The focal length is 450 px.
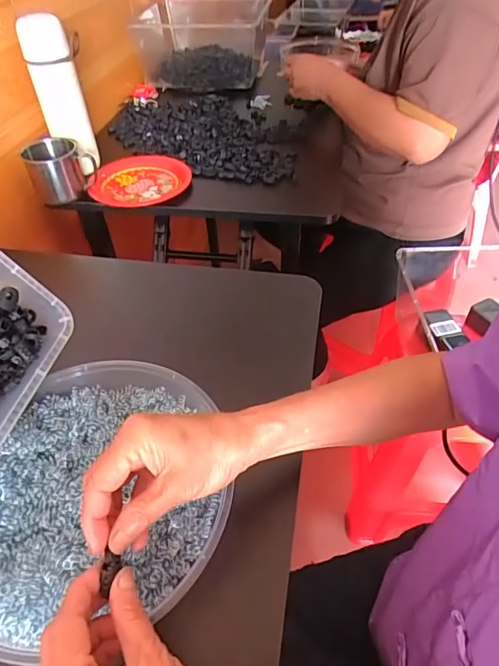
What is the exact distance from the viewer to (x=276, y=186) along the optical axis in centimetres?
78.1

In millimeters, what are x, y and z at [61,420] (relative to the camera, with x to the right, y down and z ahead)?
(-174, 81, 415)

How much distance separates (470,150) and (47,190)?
758mm

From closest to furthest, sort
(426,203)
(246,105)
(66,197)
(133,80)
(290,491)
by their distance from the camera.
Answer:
(290,491) → (66,197) → (426,203) → (246,105) → (133,80)

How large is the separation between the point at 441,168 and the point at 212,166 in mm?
429

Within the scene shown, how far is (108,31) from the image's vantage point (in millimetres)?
1019

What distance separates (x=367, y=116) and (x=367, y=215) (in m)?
0.19

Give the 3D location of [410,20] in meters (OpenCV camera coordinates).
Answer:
(0.262, -0.509, 0.732)

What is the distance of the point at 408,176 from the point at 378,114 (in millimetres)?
125

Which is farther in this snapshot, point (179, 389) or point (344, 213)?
point (344, 213)

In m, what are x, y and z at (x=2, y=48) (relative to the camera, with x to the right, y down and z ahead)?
(-0.363, -0.417, 0.661)

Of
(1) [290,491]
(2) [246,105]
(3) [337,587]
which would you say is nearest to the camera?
(1) [290,491]

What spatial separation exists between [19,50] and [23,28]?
1.29 inches

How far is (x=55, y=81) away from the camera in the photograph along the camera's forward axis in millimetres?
706

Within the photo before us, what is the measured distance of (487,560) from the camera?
11.00 inches

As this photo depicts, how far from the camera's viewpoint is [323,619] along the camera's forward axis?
0.48 metres

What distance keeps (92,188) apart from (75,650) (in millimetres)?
678

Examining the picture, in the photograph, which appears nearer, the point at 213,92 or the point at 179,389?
the point at 179,389

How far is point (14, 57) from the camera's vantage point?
2.204 ft

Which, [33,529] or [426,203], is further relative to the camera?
[426,203]

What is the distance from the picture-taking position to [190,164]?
2.639 feet

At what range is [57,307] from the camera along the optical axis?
43.4 cm

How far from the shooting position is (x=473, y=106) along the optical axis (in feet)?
2.58
